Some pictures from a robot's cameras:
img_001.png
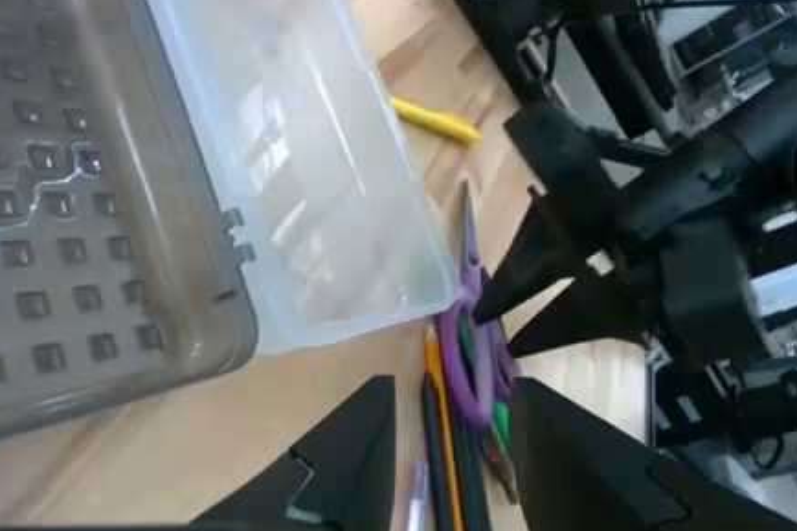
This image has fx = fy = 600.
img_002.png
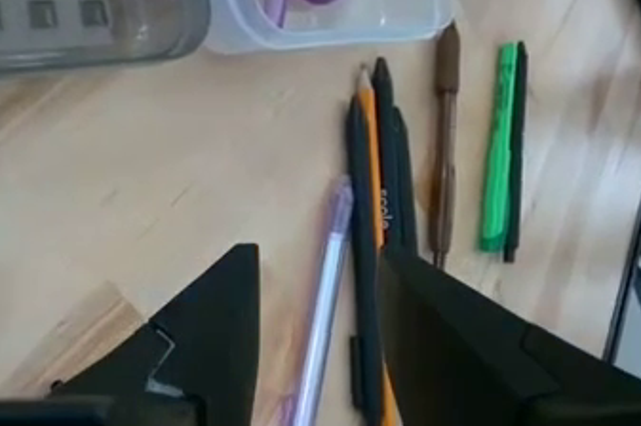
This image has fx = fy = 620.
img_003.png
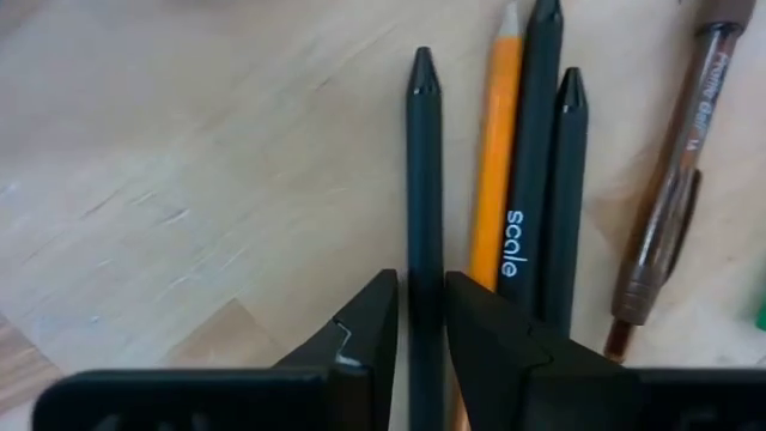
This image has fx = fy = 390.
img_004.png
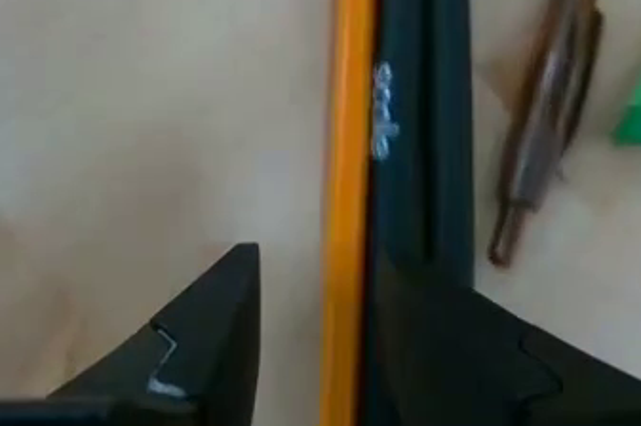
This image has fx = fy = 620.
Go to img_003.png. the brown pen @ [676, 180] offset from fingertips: right by 7.3 cm, up by 2.8 cm and forward by 1.1 cm
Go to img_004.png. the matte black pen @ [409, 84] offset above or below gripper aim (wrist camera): up by 2.8 cm
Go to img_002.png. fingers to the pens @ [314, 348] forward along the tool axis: 10.7 cm
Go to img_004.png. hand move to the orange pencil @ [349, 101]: right by 0.6 cm, up by 2.6 cm and forward by 2.1 cm
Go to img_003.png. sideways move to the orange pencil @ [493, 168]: right by 1.9 cm
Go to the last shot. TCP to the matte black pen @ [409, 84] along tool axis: 2.5 cm
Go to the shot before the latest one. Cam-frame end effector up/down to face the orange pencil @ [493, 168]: up
